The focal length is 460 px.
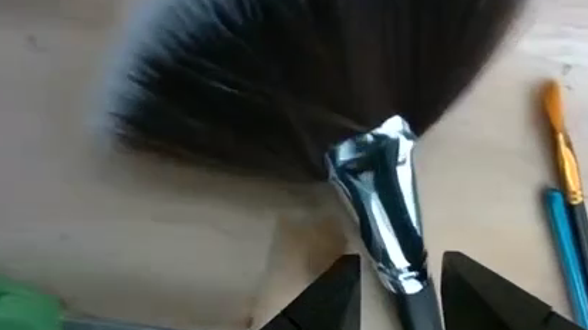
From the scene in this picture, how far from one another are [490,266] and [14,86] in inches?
4.71

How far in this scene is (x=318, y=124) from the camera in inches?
3.42

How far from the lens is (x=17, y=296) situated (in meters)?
0.083

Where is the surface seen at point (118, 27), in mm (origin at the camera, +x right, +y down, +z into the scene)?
(-24, -19, 70)

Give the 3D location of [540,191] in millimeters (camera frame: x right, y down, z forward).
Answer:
(68, 7, 120)

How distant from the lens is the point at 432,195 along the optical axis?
10.7 cm

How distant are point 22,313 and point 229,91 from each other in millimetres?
50

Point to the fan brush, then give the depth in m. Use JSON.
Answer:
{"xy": [370, 100], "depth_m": 0.088}

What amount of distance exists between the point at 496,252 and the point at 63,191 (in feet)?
0.356

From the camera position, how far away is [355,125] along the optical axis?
0.089 metres

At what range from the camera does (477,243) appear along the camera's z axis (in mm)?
122

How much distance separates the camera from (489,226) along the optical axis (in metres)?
0.119

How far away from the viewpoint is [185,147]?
0.268 ft

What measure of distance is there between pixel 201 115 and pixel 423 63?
0.043 m

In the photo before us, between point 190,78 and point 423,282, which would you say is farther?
point 423,282

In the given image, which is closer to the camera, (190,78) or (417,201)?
(190,78)

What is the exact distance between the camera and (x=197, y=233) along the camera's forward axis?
0.091m
